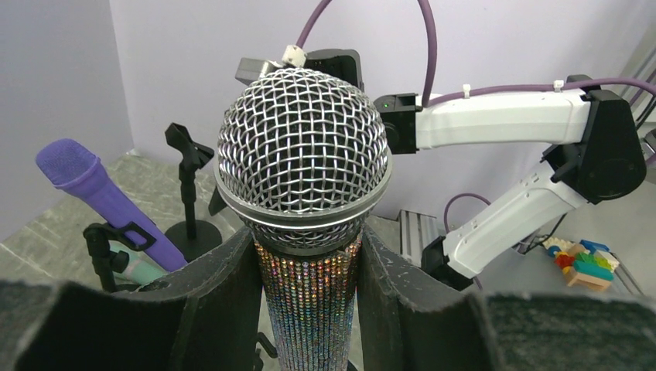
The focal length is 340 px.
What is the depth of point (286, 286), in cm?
7.7
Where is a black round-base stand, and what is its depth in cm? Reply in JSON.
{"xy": [208, 239], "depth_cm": 63.7}
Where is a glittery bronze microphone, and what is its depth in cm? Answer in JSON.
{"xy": [304, 164], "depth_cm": 7.8}
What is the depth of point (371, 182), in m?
0.087
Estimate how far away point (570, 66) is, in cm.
61.4
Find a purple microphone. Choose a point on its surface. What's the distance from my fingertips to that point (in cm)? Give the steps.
Where the fingertips would meet: at (313, 226), depth ≈ 14.9 cm
Purple microphone: at (71, 166), depth ≈ 33.0 cm
Ahead = object depth − fingertip depth = 33.0 − 14.9 = 18.1 cm
Right of the fingertips ≈ -24.9 cm
Down from the fingertips ≈ -3.8 cm
Total distance = √(ahead² + right² + down²) = √(18.1² + (-24.9)² + (-3.8)²) = 31.0 cm
